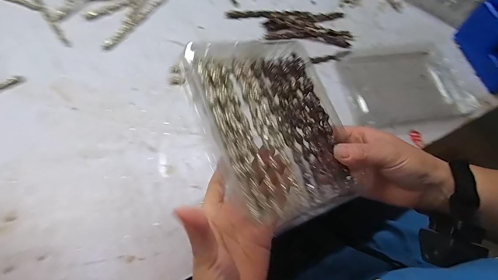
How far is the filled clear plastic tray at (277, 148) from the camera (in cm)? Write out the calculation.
Edge pixels: (200, 42), (283, 231)
Physical span ~ 19.8 cm
Apparent span = sqrt((283 - 200)**2 + (231 - 42)**2) = 206 px
Focal length ~ 300 px
Distance from the camera = focal length * physical span / apparent span = 300 * 19.8 / 206 = 28.8 cm
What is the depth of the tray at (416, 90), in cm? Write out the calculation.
Edge pixels: (354, 117), (478, 99)
Physical span ~ 20.5 cm
Apparent span = sqrt((478 - 354)**2 + (117 - 99)**2) = 125 px
Distance from the camera = focal length * physical span / apparent span = 300 * 20.5 / 125 = 49.2 cm
